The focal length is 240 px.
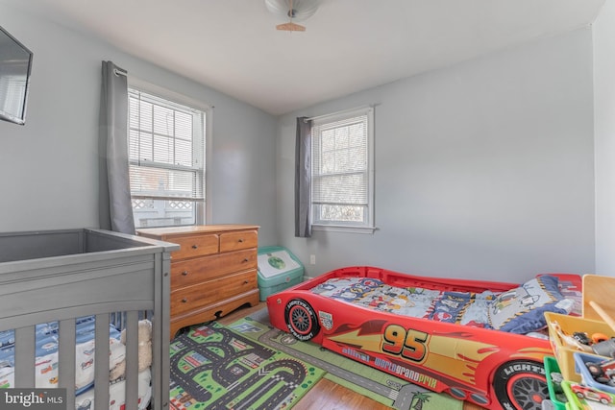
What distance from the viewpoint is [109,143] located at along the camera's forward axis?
1.95 m

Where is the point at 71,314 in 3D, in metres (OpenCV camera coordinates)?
(-0.80, 0.37, 0.81)

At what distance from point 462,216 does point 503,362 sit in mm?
1388

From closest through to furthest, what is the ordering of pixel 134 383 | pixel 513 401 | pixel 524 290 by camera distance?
pixel 134 383 < pixel 513 401 < pixel 524 290

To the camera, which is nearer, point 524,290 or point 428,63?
point 524,290

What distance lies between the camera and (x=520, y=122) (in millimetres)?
2043

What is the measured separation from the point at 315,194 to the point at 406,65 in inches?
69.1

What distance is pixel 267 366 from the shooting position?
1603mm

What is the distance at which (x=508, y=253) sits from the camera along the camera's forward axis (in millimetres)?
2088

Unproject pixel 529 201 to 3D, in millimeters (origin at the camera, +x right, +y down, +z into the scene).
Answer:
(1868, -32, 2012)

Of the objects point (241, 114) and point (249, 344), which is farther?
point (241, 114)

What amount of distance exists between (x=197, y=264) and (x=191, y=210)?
84 centimetres

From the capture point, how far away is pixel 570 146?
6.13ft

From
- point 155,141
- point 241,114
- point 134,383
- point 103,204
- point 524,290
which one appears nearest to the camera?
point 134,383

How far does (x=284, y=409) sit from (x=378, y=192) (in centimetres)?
215

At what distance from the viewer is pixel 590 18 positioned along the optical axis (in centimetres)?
174

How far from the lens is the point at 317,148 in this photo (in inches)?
128

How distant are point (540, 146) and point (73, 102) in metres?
3.75

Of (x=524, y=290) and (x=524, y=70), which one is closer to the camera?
(x=524, y=290)

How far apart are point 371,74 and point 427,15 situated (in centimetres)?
81

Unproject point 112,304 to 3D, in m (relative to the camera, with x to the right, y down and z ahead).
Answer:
(-0.74, 0.38, 0.91)

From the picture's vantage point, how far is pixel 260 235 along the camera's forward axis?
133 inches

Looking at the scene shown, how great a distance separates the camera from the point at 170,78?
2.43 meters
